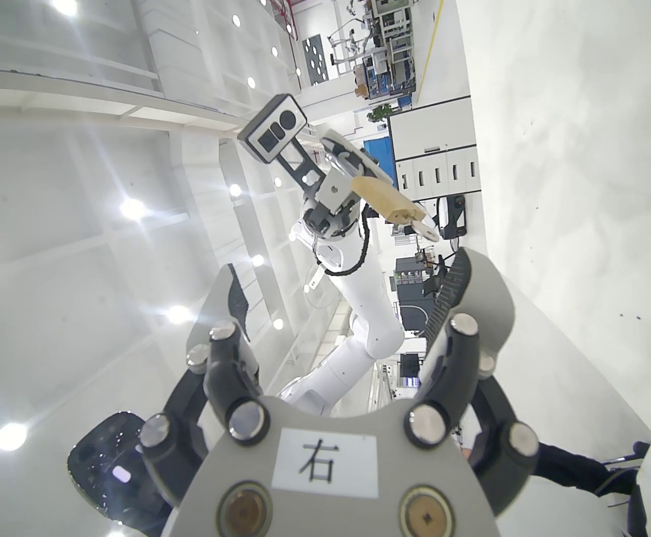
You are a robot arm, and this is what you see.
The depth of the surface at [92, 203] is 2.7 meters.
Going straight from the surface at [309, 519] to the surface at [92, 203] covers 3.9 meters.
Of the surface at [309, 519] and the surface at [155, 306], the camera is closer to the surface at [309, 519].
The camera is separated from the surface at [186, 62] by 3.2 meters.
